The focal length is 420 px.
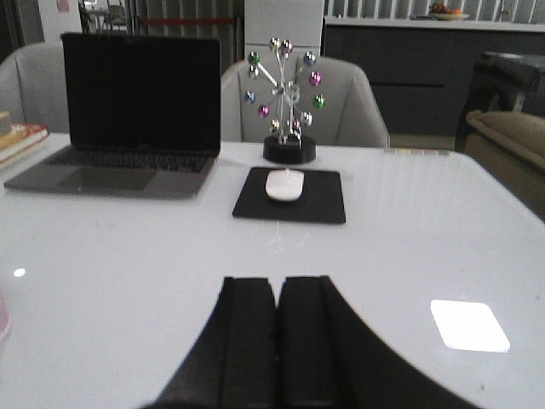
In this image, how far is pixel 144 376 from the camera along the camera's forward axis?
34.3cm

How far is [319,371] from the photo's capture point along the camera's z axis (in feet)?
0.28

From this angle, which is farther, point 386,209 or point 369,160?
point 369,160

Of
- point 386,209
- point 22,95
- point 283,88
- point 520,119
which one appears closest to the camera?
point 386,209

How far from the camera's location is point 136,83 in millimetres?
789

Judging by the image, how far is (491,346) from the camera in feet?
1.25

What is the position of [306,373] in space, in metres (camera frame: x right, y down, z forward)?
(0.007, 0.035, 0.083)

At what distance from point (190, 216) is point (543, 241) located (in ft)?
1.55

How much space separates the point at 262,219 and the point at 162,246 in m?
0.14

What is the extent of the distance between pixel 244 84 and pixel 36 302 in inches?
28.43

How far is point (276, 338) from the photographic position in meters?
0.09

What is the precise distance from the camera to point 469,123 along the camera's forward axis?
1577 mm

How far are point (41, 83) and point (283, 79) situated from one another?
754 millimetres

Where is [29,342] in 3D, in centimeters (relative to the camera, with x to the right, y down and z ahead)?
(-21.1, 13.0, 37.0)

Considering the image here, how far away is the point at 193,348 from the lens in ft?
0.29

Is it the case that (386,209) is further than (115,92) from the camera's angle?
No

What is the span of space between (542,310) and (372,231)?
0.673ft

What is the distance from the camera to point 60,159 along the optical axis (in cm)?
74.8

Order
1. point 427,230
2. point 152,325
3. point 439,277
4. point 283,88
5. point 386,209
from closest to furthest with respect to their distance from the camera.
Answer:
point 152,325
point 439,277
point 427,230
point 386,209
point 283,88

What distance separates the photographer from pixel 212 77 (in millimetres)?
777

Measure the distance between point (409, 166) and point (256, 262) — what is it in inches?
16.73

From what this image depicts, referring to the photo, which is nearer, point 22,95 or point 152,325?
point 152,325

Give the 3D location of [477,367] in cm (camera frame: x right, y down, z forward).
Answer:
(17.5, 14.6, 35.7)
